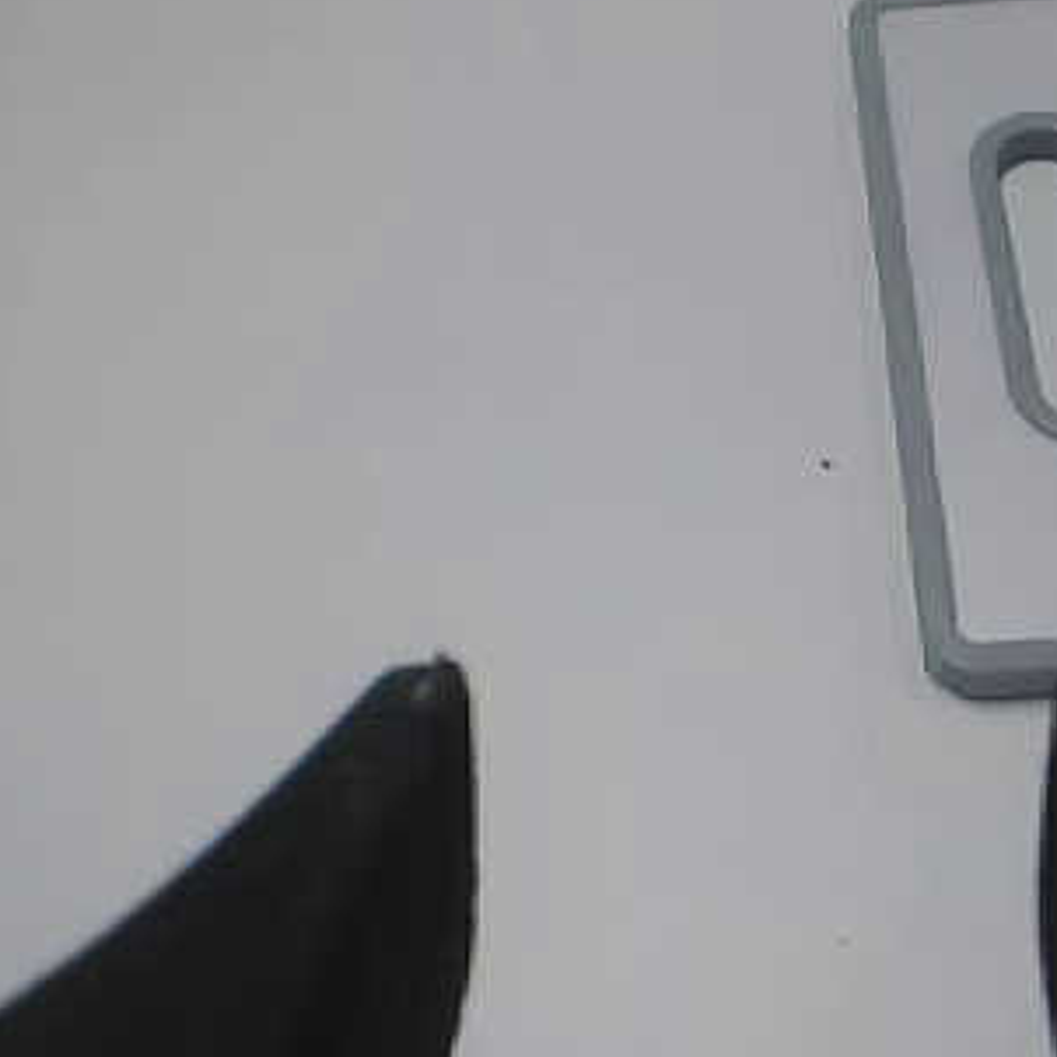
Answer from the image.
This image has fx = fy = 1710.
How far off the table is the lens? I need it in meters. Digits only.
0.338

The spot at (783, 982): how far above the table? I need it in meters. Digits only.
0.000

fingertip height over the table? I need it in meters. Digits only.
0.224

